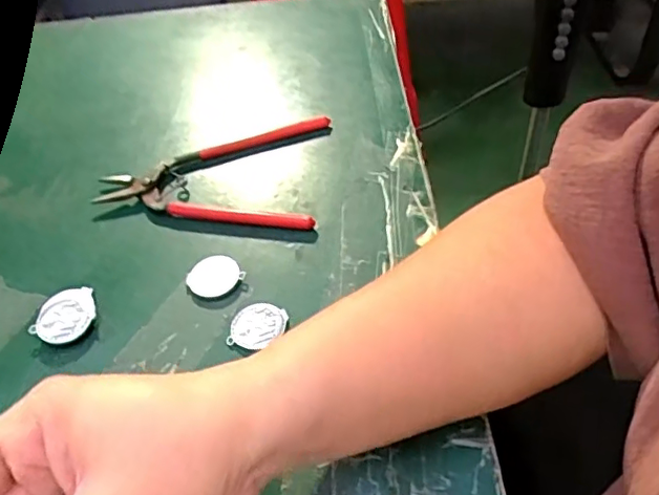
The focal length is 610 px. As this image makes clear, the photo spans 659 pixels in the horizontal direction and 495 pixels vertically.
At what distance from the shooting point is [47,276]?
14.75 inches

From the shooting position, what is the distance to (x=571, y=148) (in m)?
0.277

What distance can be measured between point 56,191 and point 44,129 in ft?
0.283

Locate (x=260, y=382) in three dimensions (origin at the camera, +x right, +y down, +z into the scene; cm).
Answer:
(-2.5, 4.9, 22.2)

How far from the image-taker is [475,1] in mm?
1843

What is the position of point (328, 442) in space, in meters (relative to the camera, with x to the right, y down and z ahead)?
(0.000, 0.075, 0.235)

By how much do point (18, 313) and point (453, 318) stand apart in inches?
10.03

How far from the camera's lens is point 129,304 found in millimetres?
354

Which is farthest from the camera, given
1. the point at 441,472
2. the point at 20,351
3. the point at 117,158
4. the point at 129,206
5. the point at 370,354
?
the point at 117,158

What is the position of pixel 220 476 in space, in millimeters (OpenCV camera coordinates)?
(-37, 77, 207)

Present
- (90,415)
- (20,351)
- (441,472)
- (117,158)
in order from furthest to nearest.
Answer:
(117,158), (20,351), (441,472), (90,415)

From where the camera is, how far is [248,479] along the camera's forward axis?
218mm

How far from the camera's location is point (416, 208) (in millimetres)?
388

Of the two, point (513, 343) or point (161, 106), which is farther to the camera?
point (161, 106)

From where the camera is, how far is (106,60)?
0.550m

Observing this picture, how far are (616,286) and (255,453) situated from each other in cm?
16.3

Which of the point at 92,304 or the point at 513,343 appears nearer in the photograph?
the point at 513,343

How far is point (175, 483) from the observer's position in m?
0.197

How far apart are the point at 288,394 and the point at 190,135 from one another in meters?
0.293

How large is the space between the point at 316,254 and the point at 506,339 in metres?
0.143

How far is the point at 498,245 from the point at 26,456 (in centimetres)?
20.2

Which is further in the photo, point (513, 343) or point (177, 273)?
point (177, 273)

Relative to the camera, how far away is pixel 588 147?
27.6 cm
